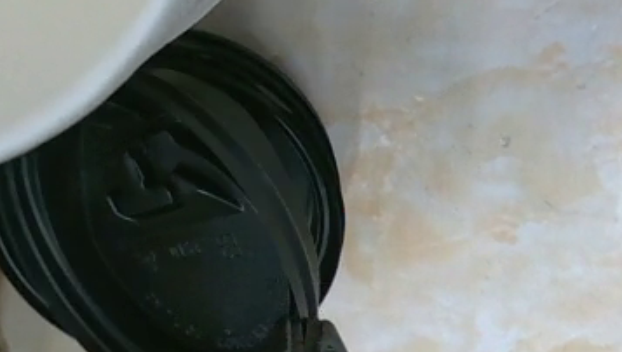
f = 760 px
measured depth of the point at (173,56) ... 0.192 meters
camera-to-point at (506,82) distance ... 0.200 meters
range to the point at (403,239) ... 0.224 meters
the point at (223,208) camera distance ... 0.189 meters
estimated depth of the point at (154,255) ... 0.196 meters
camera-to-point at (596,192) distance ... 0.209 meters
depth reading for the point at (338,37) ... 0.202 meters
distance the point at (154,255) to the point at (506,82) ... 0.103 meters
